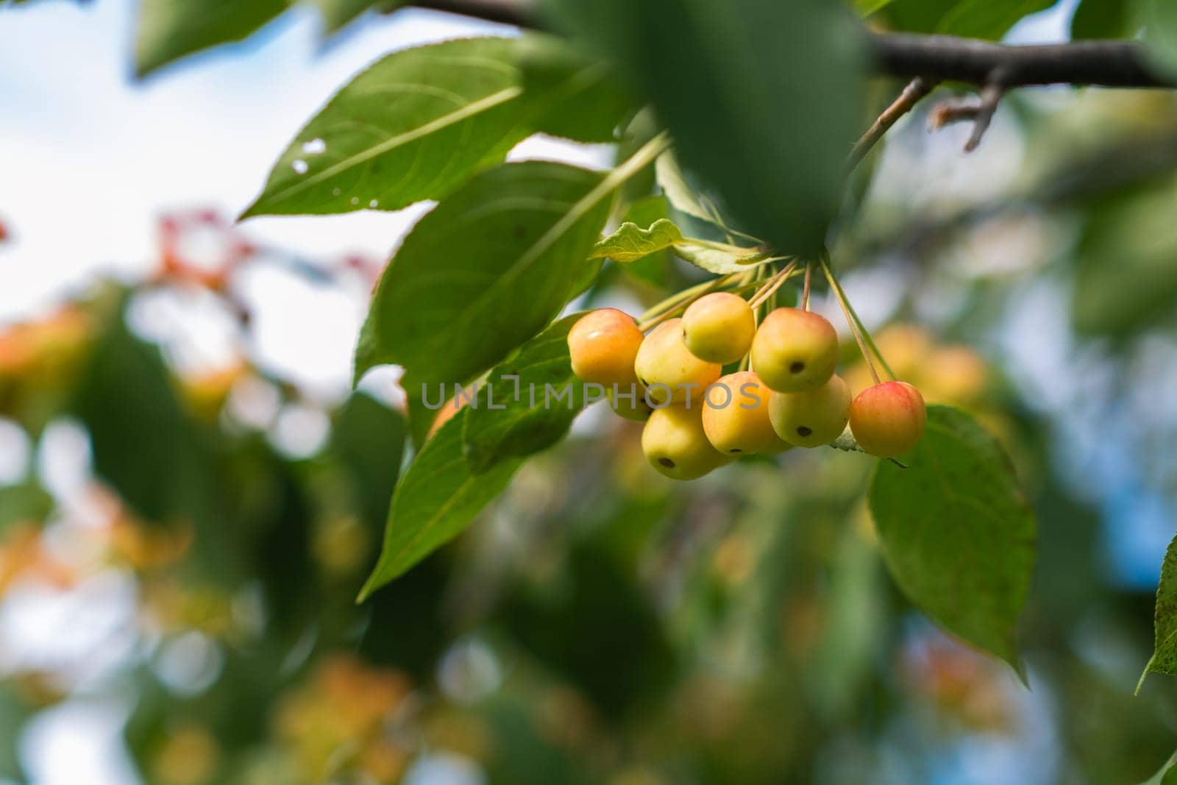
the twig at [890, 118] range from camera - 27 cm.
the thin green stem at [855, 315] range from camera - 29 cm.
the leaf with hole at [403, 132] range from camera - 30 cm.
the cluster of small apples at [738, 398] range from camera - 28 cm.
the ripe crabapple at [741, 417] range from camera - 28 cm.
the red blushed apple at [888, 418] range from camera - 27 cm.
